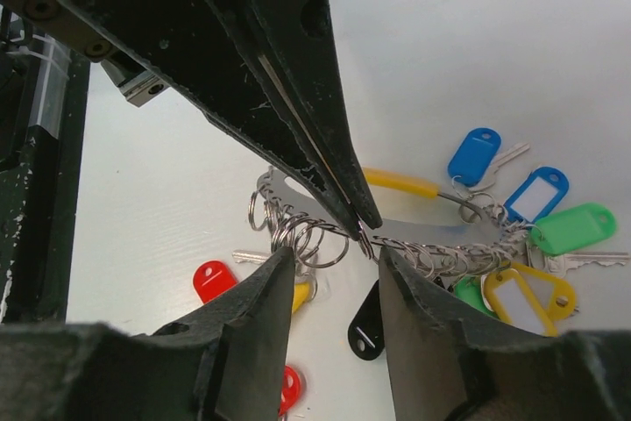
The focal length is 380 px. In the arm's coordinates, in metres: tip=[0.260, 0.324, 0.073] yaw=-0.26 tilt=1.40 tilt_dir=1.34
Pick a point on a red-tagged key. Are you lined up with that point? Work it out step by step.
Red-tagged key: pixel (214, 280)
Where the gripper would land if it went straight down: (357, 302)
Gap right in the image ≈ -0.085 m
Gap up in the image ≈ 0.017 m
Image right, in the arm's axes = (cos(yaw), sin(yaw)) = (cos(-0.26), sin(-0.26)) = (0.966, -0.257)
Image up, in the arm's axes = (-sin(yaw), cos(yaw)) = (0.257, 0.966)
Move = gap right * image right + gap up * image up = -0.085 * (0.966, -0.257) + 0.017 * (0.257, 0.966) = (-0.078, 0.038) m
Target = tip + move = (0.260, 0.324) + (-0.078, 0.038) = (0.182, 0.362) m
Distance to move = sqrt((-0.078)^2 + 0.038^2) = 0.087 m
Lined up (within 0.02 m)? 0.087 >= 0.02, so no
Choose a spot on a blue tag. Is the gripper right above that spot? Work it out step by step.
Blue tag: pixel (482, 142)
Where the gripper would land if it went straight down: (357, 302)
Gap right in the image ≈ 0.084 m
Gap up in the image ≈ 0.097 m
Image right, in the arm's axes = (cos(yaw), sin(yaw)) = (cos(-0.26), sin(-0.26)) = (0.966, -0.257)
Image up, in the arm's axes = (-sin(yaw), cos(yaw)) = (0.257, 0.966)
Move = gap right * image right + gap up * image up = 0.084 * (0.966, -0.257) + 0.097 * (0.257, 0.966) = (0.106, 0.072) m
Target = tip + move = (0.260, 0.324) + (0.106, 0.072) = (0.366, 0.396) m
Distance to move = sqrt(0.106^2 + 0.072^2) = 0.128 m
Lined up (within 0.02 m)? 0.128 >= 0.02, so no
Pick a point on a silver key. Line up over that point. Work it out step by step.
Silver key: pixel (521, 148)
Where the gripper would land if it went straight down: (357, 302)
Gap right in the image ≈ 0.109 m
Gap up in the image ≈ 0.095 m
Image right, in the arm's axes = (cos(yaw), sin(yaw)) = (cos(-0.26), sin(-0.26)) = (0.966, -0.257)
Image up, in the arm's axes = (-sin(yaw), cos(yaw)) = (0.257, 0.966)
Move = gap right * image right + gap up * image up = 0.109 * (0.966, -0.257) + 0.095 * (0.257, 0.966) = (0.130, 0.064) m
Target = tip + move = (0.260, 0.324) + (0.130, 0.064) = (0.390, 0.388) m
Distance to move = sqrt(0.130^2 + 0.064^2) = 0.145 m
Lined up already (within 0.02 m)? 0.145 >= 0.02, so no
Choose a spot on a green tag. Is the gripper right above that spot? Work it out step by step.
Green tag: pixel (583, 225)
Where the gripper would land if it went straight down: (357, 302)
Gap right in the image ≈ 0.128 m
Gap up in the image ≈ 0.036 m
Image right, in the arm's axes = (cos(yaw), sin(yaw)) = (cos(-0.26), sin(-0.26)) = (0.966, -0.257)
Image up, in the arm's axes = (-sin(yaw), cos(yaw)) = (0.257, 0.966)
Move = gap right * image right + gap up * image up = 0.128 * (0.966, -0.257) + 0.036 * (0.257, 0.966) = (0.133, 0.002) m
Target = tip + move = (0.260, 0.324) + (0.133, 0.002) = (0.393, 0.326) m
Distance to move = sqrt(0.133^2 + 0.002^2) = 0.133 m
Lined up (within 0.02 m)? 0.133 >= 0.02, so no
